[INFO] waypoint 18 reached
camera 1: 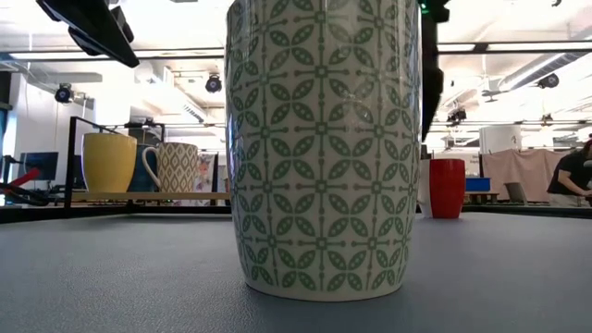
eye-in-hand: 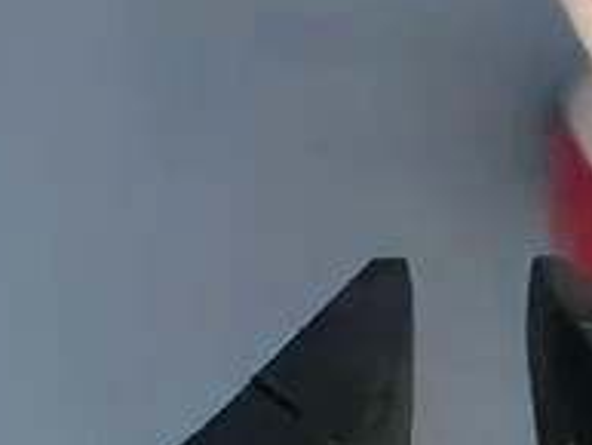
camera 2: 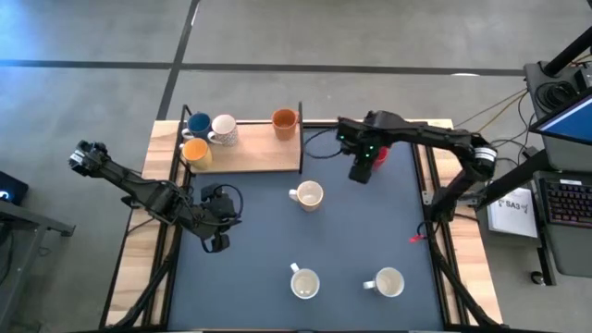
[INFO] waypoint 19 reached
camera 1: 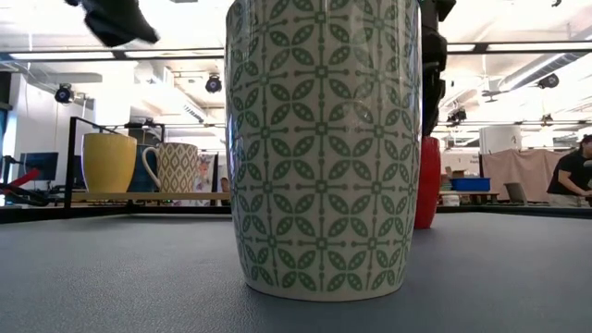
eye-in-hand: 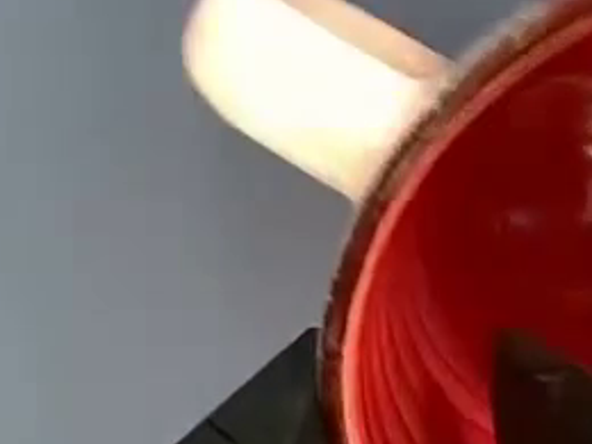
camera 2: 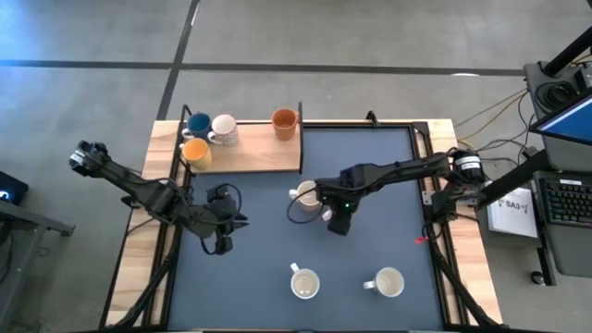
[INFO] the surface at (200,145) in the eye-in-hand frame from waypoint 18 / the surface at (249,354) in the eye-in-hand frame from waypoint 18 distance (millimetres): 57
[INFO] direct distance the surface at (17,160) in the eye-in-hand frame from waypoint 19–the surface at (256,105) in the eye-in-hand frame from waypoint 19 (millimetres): 132
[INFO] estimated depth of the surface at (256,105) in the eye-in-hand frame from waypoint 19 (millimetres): 88
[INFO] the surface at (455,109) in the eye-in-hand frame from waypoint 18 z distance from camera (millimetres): 237
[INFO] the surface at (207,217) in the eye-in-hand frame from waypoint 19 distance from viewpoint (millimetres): 193
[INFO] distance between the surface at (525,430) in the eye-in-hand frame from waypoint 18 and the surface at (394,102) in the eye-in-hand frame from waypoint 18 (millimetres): 100
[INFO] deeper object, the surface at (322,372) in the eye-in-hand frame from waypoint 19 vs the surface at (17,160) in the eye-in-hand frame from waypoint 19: surface at (17,160) in the eye-in-hand frame from waypoint 19
